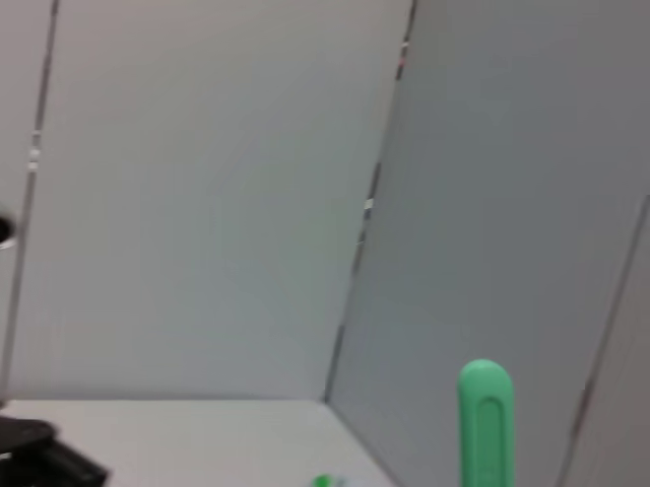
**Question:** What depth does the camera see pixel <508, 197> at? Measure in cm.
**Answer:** About 58.0 centimetres.

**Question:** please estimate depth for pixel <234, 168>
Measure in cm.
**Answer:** About 72.3 centimetres.

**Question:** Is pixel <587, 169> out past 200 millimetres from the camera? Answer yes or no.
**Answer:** Yes.

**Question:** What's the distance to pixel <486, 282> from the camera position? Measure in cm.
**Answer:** About 59.3 centimetres.

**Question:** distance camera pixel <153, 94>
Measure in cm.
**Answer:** About 67.0 centimetres.

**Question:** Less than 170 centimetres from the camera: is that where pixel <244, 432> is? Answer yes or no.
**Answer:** Yes.

